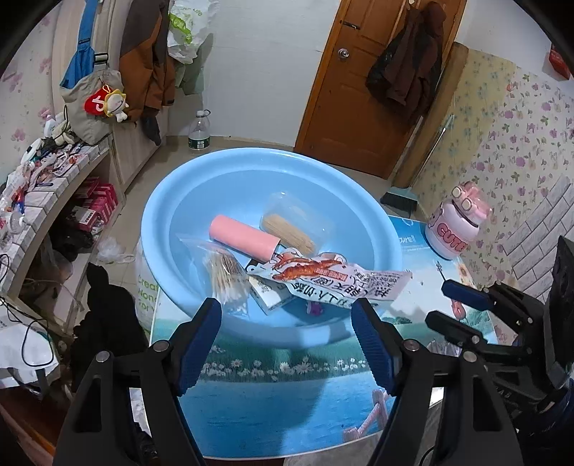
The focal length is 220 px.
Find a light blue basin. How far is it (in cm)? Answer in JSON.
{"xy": [232, 183], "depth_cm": 27.3}
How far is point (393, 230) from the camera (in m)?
0.22
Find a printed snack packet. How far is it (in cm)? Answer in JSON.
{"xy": [327, 279], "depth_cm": 19.5}
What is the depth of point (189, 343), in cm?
7.2
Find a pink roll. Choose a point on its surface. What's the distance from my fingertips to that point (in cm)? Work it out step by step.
Where the fingertips would meet: pixel (286, 300), depth: about 13.1 cm
Pink roll: pixel (252, 241), depth: about 25.4 cm
Forward = object depth - fingertip depth = 25.4 - 13.1 = 12.3 cm
Right of the fingertips: about -4.0 cm
Down from the fingertips: about -3.6 cm
Distance = sqrt(forward^2 + right^2 + down^2) = sqrt(12.3^2 + (-4.0)^2 + (-3.6)^2) = 13.4 cm
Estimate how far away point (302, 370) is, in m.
0.19
